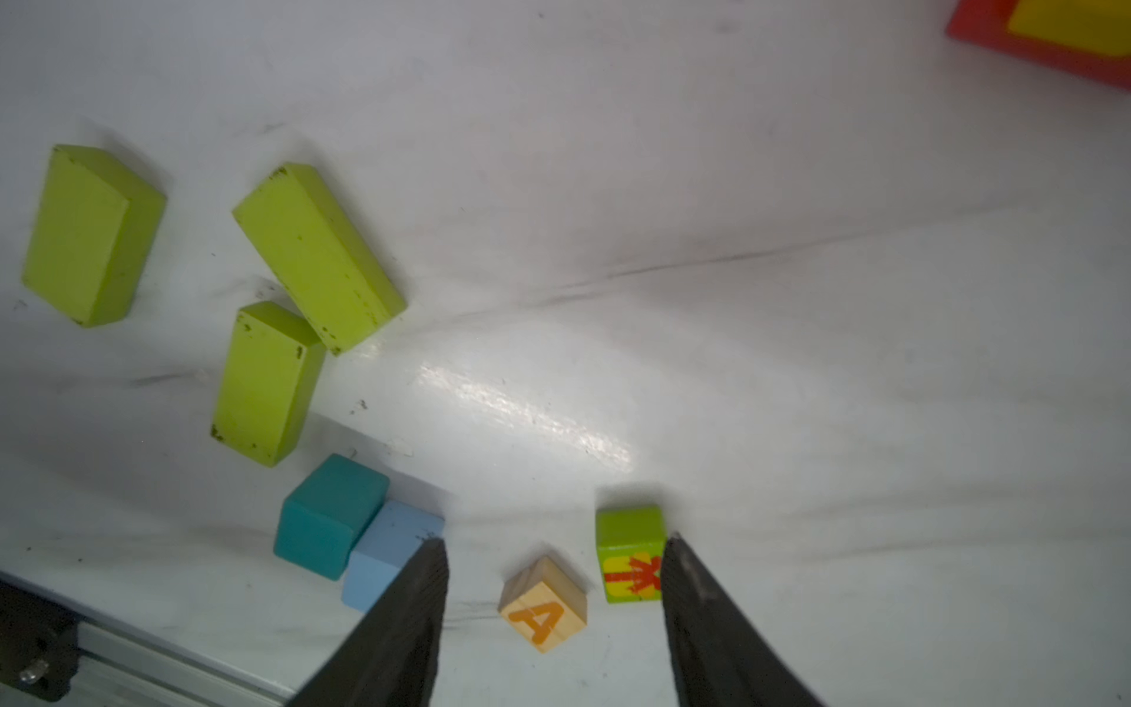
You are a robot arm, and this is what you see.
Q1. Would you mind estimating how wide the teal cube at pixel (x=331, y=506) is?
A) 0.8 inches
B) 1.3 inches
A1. B

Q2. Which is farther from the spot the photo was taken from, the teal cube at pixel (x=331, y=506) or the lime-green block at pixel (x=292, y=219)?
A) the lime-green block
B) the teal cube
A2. B

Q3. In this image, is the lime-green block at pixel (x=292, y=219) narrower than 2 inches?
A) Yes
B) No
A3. A

